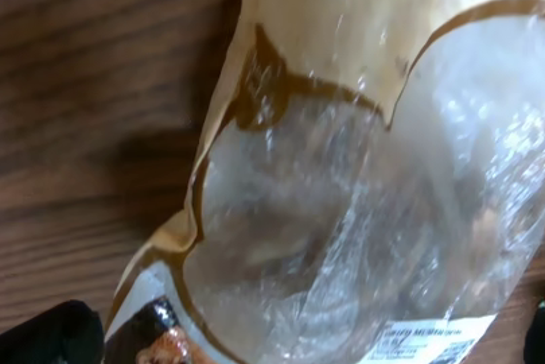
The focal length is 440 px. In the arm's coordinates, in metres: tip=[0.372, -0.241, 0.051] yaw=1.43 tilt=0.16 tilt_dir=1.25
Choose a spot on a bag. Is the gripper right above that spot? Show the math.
Bag: pixel (374, 200)
Where the gripper would land: (292, 269)
Gap right in the image: about 0.020 m
Gap up in the image: about 0.019 m
Image right, in the arm's axes = (cos(yaw), sin(yaw)) = (cos(1.43), sin(1.43)) = (0.140, 0.990)
Image up, in the arm's axes = (-sin(yaw), cos(yaw)) = (-0.990, 0.140)
Move = gap right * image right + gap up * image up = 0.020 * (0.140, 0.990) + 0.019 * (-0.990, 0.140) = (-0.016, 0.022) m
Goal = tip + move = (0.372, -0.241) + (-0.016, 0.022) = (0.356, -0.219) m
Length of the move = sqrt((-0.016)^2 + 0.022^2) = 0.027 m
Lined up (within 0.02 m)? 0.027 >= 0.02, so no
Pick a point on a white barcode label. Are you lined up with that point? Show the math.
White barcode label: pixel (421, 336)
Where the gripper would land: (292, 269)
Gap right in the image: about 0.040 m
Gap up in the image: about -0.032 m
Image right, in the arm's axes = (cos(yaw), sin(yaw)) = (cos(1.43), sin(1.43)) = (0.140, 0.990)
Image up, in the arm's axes = (-sin(yaw), cos(yaw)) = (-0.990, 0.140)
Move = gap right * image right + gap up * image up = 0.040 * (0.140, 0.990) + (-0.032) * (-0.990, 0.140) = (0.037, 0.035) m
Goal = tip + move = (0.372, -0.241) + (0.037, 0.035) = (0.409, -0.206) m
Length of the move = sqrt(0.037^2 + 0.035^2) = 0.051 m
Lined up (within 0.02 m)? 0.051 >= 0.02, so no
